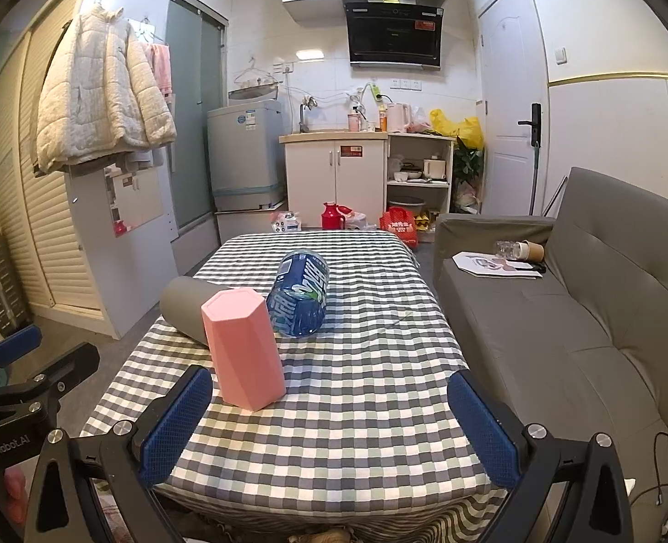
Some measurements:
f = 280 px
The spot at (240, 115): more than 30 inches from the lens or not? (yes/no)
yes
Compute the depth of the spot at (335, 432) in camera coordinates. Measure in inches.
about 8.0 inches
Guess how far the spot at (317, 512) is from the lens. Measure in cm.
about 14.2 centimetres
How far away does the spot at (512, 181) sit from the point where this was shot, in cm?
about 146.6 centimetres
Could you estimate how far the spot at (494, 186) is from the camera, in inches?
about 69.2 inches
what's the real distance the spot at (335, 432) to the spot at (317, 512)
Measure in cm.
about 7.1 centimetres
